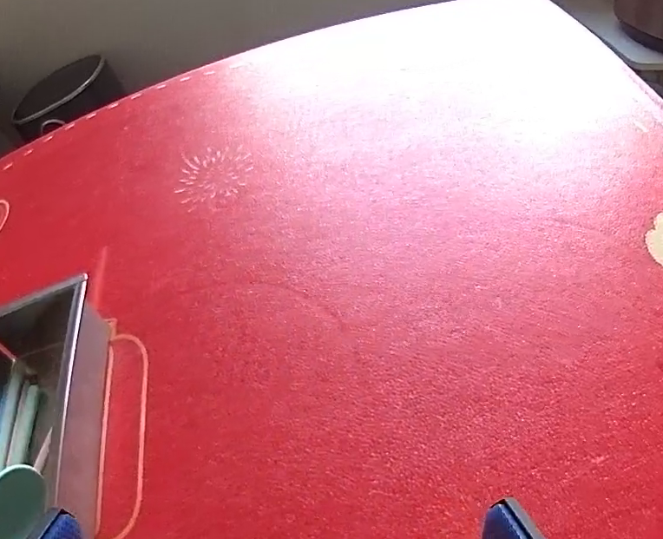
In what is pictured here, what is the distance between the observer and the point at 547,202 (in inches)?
11.56

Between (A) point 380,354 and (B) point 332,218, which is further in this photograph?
(B) point 332,218

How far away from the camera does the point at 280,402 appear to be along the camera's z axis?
247mm

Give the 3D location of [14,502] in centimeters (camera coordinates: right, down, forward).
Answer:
(-14.5, 10.2, 19.7)

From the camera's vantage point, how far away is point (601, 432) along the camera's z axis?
202mm

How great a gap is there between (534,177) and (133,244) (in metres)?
0.265

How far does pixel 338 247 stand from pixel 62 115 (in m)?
0.935

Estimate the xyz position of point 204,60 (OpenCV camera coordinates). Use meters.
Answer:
(-0.289, -0.515, 1.204)

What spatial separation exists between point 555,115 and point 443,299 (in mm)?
181

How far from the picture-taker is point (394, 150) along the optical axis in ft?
1.155

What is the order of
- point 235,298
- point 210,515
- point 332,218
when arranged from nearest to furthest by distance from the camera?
1. point 210,515
2. point 235,298
3. point 332,218

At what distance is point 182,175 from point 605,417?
32.5cm

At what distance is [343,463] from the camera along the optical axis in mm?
220

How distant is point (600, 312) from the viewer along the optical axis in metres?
0.240

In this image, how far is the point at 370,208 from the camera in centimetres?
31.9

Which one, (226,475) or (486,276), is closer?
(226,475)

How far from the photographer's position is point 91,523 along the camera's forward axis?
21.8 cm

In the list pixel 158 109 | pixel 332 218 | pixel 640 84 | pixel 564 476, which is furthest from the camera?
pixel 158 109

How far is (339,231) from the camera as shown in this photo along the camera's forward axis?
12.30 inches

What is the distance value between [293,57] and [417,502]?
1.351 feet

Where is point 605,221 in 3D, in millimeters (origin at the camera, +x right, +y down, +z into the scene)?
(154, -33, 276)

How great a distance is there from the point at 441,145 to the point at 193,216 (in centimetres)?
17.2

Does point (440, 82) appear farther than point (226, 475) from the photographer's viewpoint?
Yes
